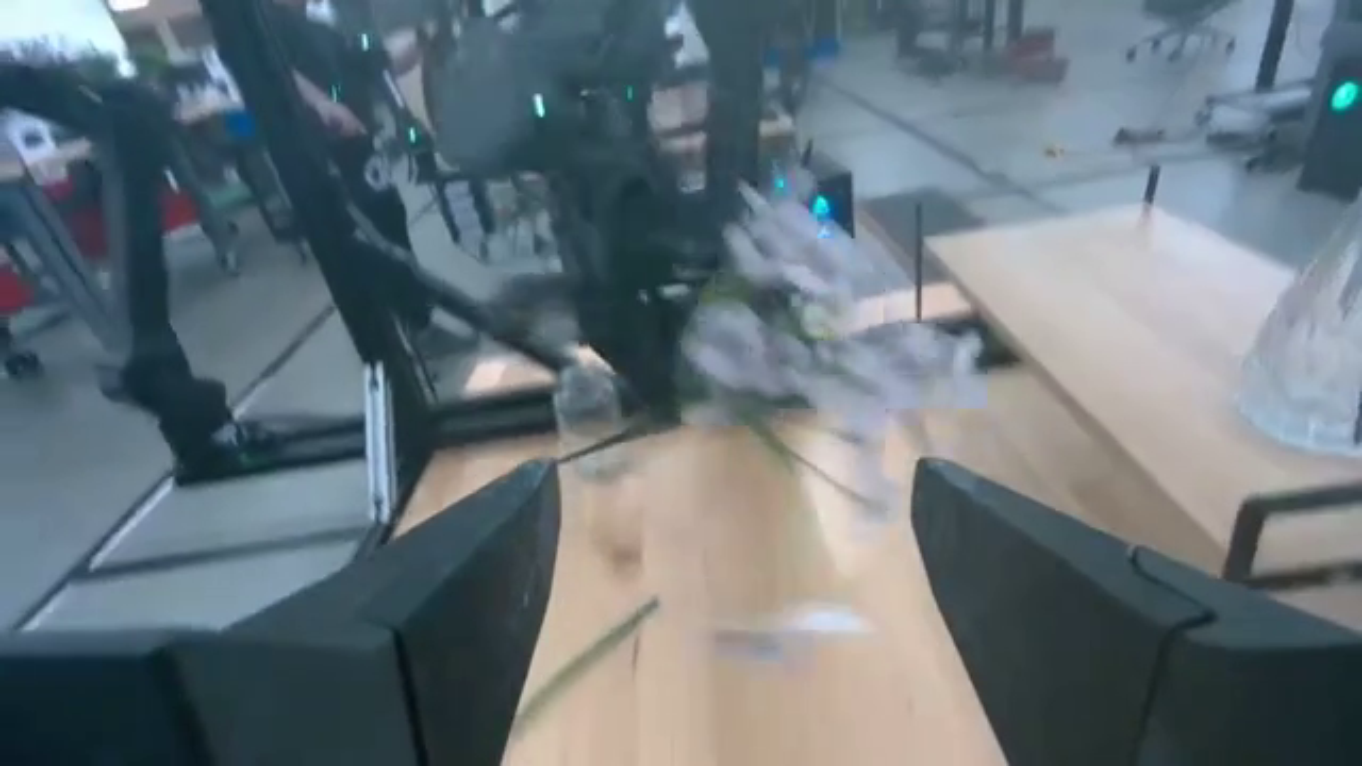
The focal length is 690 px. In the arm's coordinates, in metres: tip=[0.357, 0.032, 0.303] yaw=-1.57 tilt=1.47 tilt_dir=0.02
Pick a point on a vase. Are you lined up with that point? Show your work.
Vase: pixel (1303, 362)
Spot straight below the gripper: below the picture
Error right in the picture ≈ 0.259 m
Error up in the picture ≈ 0.195 m
Picture right, in the arm's axes = (cos(yaw), sin(yaw)) = (cos(-1.57), sin(-1.57)) = (0.001, -1.000)
Picture up, in the arm's axes = (-sin(yaw), cos(yaw)) = (1.000, 0.001)
Move = error right * picture right + error up * picture up = 0.259 * (0.001, -1.000) + 0.195 * (1.000, 0.001) = (0.195, -0.259) m
New position = tip + move = (0.357, 0.032) + (0.195, -0.259) = (0.552, -0.227) m
Distance to move = sqrt(0.195^2 + (-0.259)^2) = 0.324 m
Lined up (within 0.02 m)? 0.324 >= 0.02, so no
